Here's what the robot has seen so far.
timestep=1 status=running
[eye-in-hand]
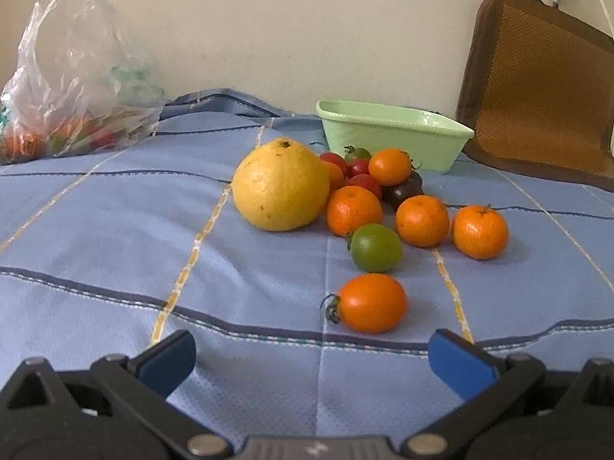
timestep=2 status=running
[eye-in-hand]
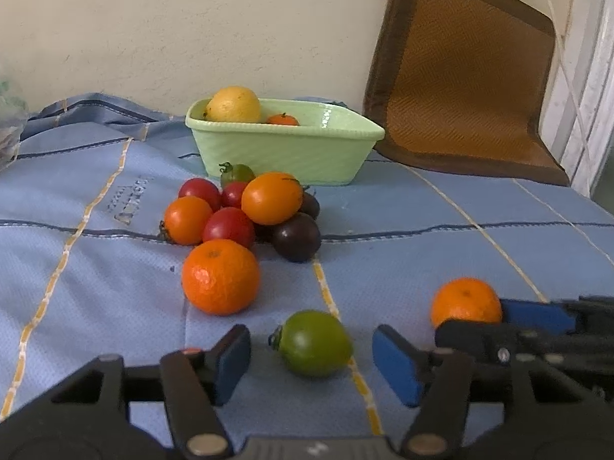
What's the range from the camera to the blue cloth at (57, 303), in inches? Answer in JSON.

{"estimate_in": 6.3}

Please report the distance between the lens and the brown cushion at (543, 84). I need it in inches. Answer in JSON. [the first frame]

{"estimate_in": 19.9}

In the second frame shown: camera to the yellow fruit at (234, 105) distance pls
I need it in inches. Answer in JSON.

{"estimate_in": 14.0}

